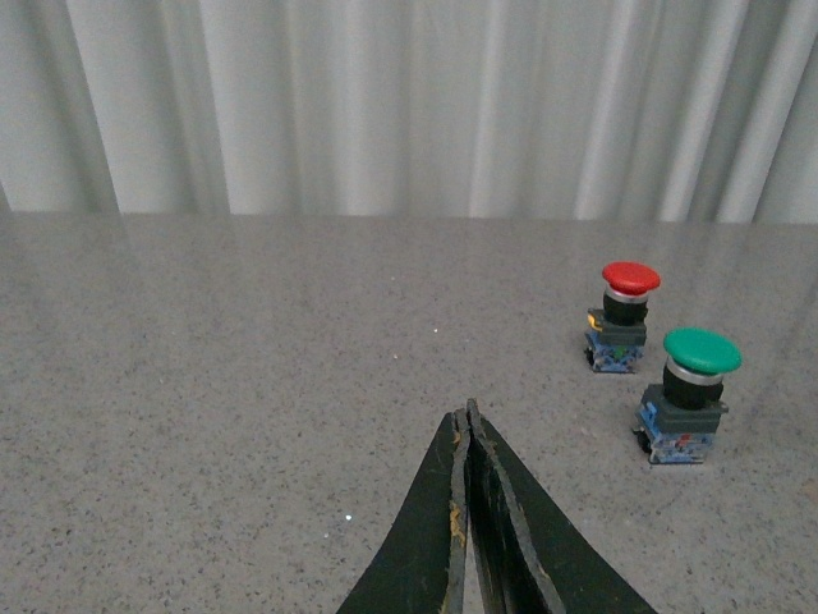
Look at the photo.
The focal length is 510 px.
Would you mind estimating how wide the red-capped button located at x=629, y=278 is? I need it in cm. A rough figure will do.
4 cm
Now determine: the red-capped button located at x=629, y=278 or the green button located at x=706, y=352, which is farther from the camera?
the red-capped button
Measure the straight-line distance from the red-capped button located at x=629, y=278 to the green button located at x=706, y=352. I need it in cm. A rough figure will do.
9 cm
